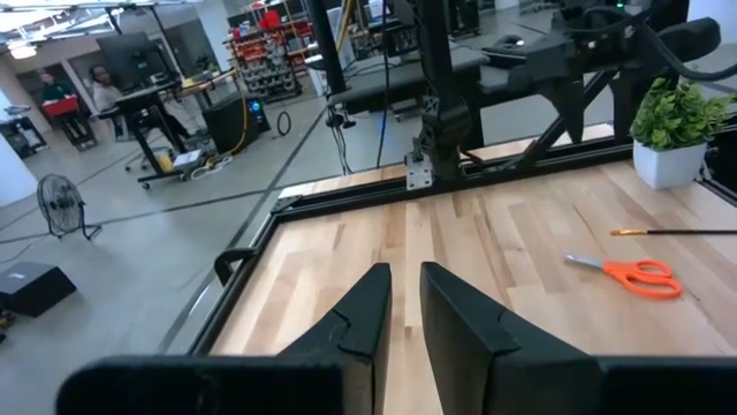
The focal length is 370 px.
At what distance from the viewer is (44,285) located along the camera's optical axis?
2473 millimetres

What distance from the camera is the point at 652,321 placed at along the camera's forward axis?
1.259 ft

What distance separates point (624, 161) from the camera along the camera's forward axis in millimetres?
654

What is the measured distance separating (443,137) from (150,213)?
147.52 inches

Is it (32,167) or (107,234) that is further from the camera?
(32,167)

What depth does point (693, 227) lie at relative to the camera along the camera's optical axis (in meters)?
0.48

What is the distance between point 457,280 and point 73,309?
10.354 feet

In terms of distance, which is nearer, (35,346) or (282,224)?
(282,224)

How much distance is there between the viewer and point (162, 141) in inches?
189.96

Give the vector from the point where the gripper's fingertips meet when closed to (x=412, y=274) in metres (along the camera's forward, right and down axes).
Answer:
(0.437, 0.050, 0.074)

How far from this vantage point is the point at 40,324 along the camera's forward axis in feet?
7.83

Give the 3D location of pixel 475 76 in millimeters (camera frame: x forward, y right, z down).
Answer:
(1032, 287, -373)

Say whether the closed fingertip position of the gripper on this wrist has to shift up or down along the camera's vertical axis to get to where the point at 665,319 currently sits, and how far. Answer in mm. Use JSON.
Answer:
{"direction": "down", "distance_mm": 94}

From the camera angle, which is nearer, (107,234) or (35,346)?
(35,346)

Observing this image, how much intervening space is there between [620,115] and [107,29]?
252.86 inches

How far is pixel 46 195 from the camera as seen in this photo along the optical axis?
10.936ft

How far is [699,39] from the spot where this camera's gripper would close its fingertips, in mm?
383

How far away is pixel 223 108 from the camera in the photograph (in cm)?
458.6

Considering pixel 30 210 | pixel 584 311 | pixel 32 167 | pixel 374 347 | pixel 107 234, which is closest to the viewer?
pixel 374 347

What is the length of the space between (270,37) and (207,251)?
393.5 cm

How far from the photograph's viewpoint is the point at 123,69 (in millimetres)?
3551

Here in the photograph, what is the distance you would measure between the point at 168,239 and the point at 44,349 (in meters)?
1.08

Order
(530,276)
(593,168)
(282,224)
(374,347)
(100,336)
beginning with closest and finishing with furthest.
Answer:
(374,347) < (530,276) < (593,168) < (282,224) < (100,336)

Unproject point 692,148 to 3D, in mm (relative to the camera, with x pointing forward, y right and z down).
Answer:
(520, 453, -89)

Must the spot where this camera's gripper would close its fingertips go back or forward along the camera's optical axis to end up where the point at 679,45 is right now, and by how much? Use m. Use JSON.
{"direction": "forward", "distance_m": 0.212}

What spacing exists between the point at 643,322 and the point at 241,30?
602.9 centimetres

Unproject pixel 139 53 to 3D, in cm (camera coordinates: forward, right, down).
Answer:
(362.3, -227.7, -154.3)
